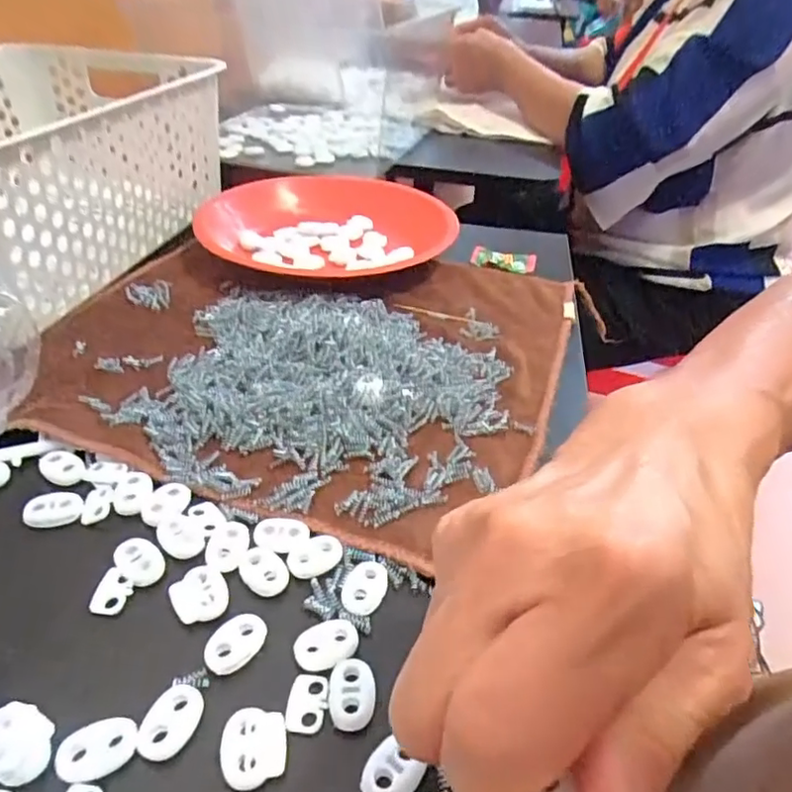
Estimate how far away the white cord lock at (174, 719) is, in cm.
18.9
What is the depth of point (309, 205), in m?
0.46
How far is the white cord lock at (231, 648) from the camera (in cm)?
21.1
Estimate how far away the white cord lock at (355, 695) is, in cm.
19.7
